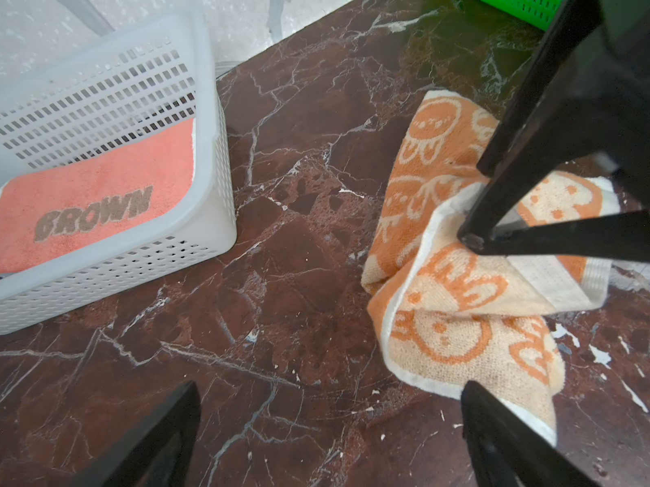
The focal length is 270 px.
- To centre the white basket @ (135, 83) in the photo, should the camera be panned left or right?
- left
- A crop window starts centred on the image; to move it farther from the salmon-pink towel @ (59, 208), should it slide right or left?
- right
